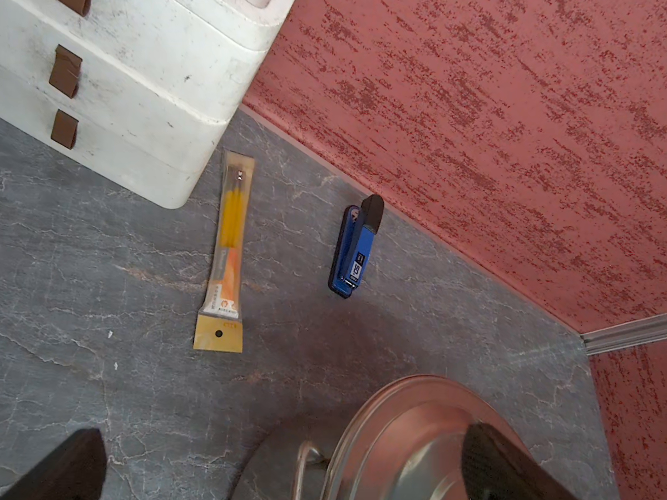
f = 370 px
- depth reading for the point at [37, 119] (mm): 338
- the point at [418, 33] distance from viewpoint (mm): 483
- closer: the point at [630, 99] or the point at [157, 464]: point at [157, 464]
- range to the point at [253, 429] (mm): 395
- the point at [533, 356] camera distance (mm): 764
